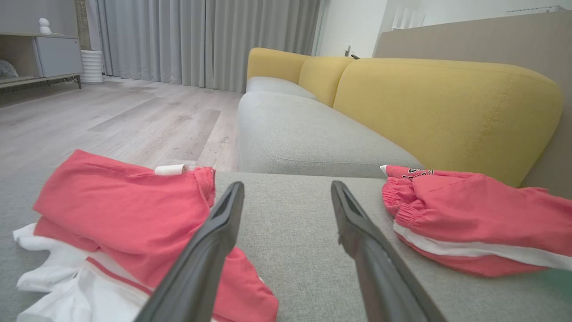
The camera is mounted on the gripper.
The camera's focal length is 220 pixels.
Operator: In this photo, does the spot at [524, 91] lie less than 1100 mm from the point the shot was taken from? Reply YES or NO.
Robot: YES
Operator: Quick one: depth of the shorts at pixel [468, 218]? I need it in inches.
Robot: 9.2 in
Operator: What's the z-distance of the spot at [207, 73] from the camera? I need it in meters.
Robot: 3.174 m
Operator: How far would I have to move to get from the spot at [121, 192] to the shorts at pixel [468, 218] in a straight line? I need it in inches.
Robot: 13.6 in
